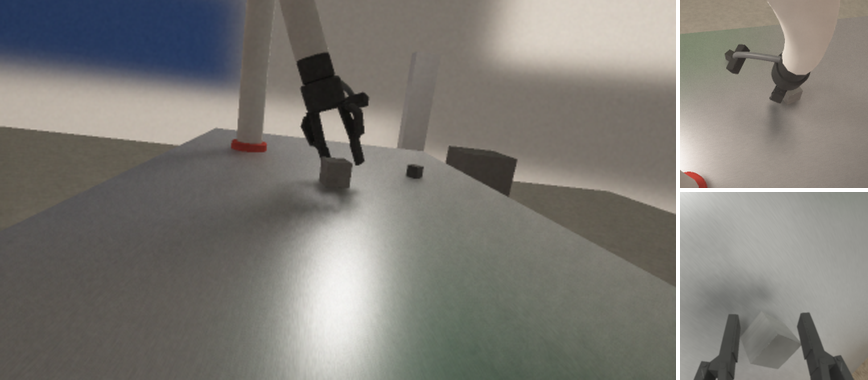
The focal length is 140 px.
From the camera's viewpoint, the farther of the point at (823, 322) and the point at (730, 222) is the point at (823, 322).
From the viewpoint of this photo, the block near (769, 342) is 133mm away.
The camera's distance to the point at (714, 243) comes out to 122mm.
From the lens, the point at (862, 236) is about 213mm away.
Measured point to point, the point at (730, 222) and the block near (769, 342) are 126mm apart.
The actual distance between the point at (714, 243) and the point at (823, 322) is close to 221mm.
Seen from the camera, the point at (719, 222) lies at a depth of 116mm.
